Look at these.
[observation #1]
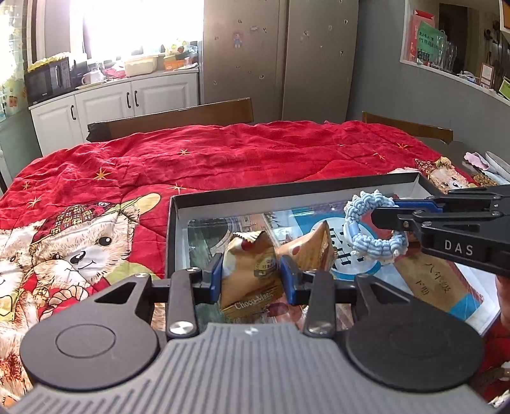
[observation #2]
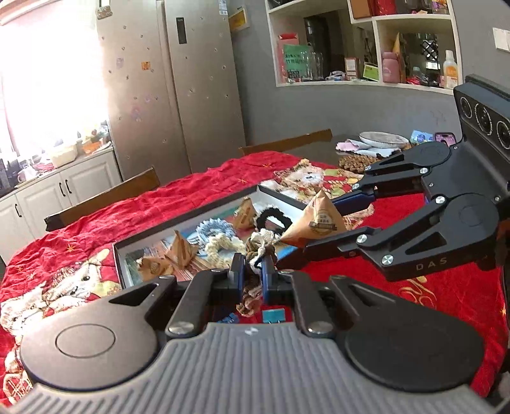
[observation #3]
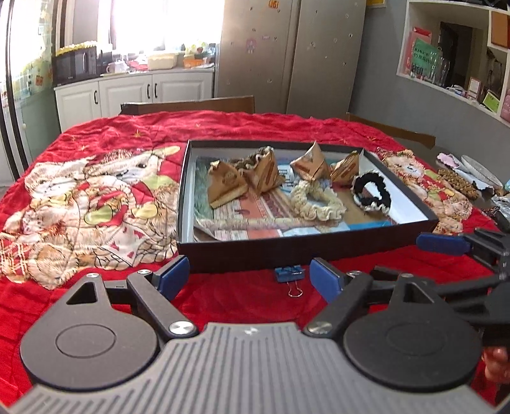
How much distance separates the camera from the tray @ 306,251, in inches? Approximately 8.5 inches
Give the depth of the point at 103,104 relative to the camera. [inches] Approximately 58.1 inches
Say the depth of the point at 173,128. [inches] Approximately 19.1 inches
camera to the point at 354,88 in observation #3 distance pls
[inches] Approximately 57.6 inches
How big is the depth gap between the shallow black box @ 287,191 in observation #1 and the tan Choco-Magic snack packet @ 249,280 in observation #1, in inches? Approximately 4.2 inches
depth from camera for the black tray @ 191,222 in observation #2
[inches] Approximately 17.5 inches
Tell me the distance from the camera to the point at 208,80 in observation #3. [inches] Approximately 61.7 inches
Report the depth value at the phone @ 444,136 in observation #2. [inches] Approximately 16.9 inches
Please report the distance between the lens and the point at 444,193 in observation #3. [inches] Approximately 15.3 inches
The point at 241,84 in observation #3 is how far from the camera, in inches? Approximately 51.5 inches
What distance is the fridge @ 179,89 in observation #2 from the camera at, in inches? Approximately 52.8 inches
